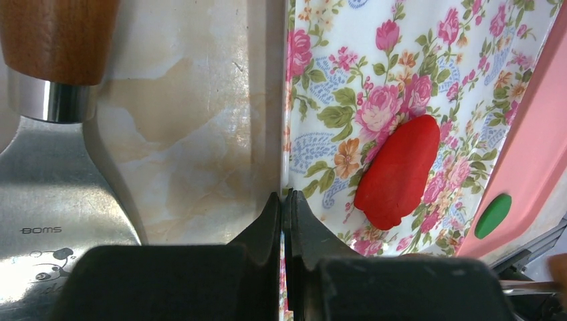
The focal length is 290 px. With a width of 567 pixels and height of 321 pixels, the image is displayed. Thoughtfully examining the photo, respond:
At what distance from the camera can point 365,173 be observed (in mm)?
175

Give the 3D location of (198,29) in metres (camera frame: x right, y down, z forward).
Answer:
(-0.031, -0.046, 0.101)

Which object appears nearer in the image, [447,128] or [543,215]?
[447,128]

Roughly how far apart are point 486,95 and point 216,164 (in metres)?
0.204

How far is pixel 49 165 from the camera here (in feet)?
0.288

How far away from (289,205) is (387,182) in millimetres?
80

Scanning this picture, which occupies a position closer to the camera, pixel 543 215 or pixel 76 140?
pixel 76 140

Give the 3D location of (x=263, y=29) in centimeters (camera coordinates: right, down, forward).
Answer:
(-1.0, -5.1, 11.2)

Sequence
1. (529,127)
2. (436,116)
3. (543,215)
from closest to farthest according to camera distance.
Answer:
(436,116) → (529,127) → (543,215)

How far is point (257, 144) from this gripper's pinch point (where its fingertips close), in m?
0.035

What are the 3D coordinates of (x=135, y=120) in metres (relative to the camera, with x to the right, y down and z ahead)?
(-0.055, -0.014, 0.102)

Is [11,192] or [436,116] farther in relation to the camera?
[436,116]

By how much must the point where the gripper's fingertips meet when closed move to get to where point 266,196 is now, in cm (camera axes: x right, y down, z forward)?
(-1.1, -0.1, 0.0)

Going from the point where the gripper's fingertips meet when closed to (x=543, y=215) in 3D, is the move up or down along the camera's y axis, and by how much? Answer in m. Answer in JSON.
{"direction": "down", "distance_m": 0.072}

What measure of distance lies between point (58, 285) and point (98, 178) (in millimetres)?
50

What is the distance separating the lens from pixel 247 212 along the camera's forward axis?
147mm

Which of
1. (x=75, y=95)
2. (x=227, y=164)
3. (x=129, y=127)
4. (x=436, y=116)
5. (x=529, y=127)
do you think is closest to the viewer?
(x=75, y=95)

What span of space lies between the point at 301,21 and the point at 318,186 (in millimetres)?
83

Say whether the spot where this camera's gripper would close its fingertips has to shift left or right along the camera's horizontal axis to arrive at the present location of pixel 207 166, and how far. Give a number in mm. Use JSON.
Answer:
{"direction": "left", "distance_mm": 35}

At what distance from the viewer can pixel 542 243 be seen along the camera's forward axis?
0.557 m

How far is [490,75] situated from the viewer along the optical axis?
0.203m

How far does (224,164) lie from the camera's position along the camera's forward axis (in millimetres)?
128

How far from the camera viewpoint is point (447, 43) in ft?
0.539

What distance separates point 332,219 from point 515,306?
466 mm

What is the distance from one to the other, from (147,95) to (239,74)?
1.38 inches

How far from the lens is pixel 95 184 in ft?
0.323

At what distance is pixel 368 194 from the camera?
176mm
